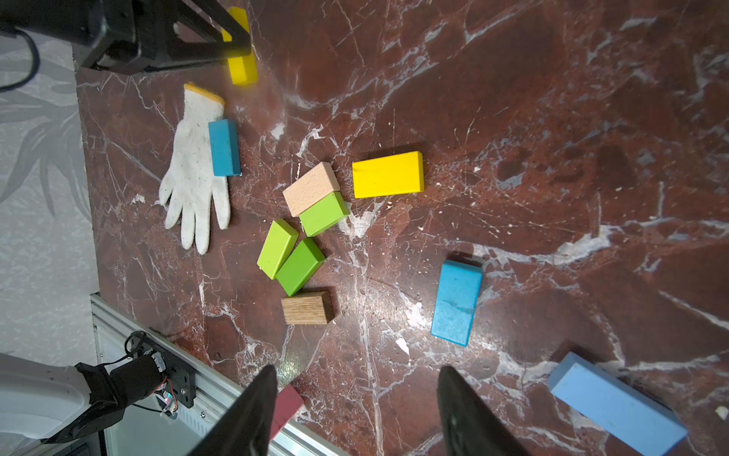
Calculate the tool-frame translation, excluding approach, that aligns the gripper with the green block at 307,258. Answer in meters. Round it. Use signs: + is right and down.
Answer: (-0.05, 0.06)
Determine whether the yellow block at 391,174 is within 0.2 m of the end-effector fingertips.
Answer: yes
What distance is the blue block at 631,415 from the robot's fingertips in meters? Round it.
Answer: 0.20
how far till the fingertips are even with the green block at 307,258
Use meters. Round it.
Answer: 0.16
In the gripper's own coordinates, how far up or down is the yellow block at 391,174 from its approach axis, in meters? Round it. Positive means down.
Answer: -0.03
